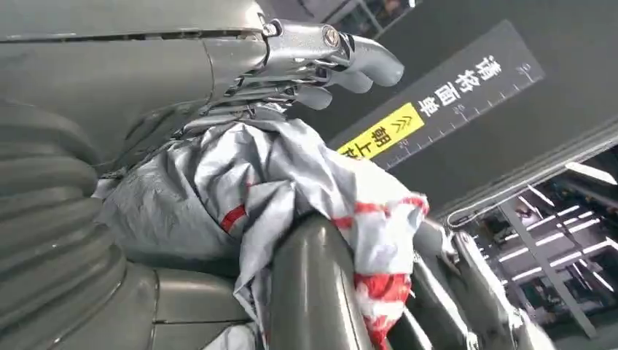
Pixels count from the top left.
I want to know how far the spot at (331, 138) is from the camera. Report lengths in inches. Its depth is about 11.3 in.
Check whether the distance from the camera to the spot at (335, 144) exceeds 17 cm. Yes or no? Yes
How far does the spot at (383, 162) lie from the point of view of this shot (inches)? Approximately 10.8 in.
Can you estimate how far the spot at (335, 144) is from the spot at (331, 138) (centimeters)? Close to 0.6 cm.
